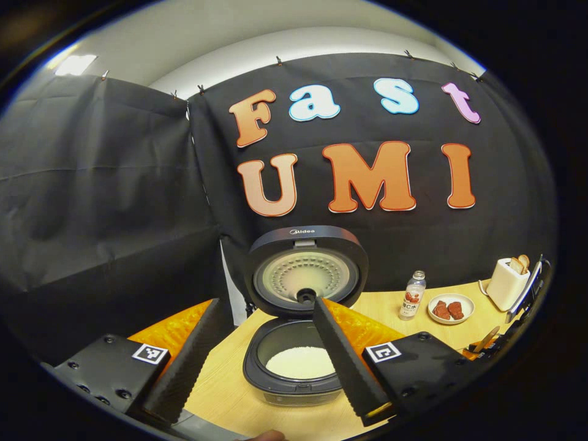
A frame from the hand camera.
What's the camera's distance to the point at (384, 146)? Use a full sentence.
The depth at the point at (384, 146) is 27.1 inches.
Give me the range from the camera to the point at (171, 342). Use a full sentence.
The estimated depth of the point at (171, 342) from the camera is 2.6 inches.
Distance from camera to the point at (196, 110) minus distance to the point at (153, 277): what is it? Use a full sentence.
In this image, the point at (196, 110) is behind the point at (153, 277) by roughly 15.6 inches.
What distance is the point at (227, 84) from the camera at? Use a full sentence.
The point at (227, 84) is at a depth of 36.5 inches.
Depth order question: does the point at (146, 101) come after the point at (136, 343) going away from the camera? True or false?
True.
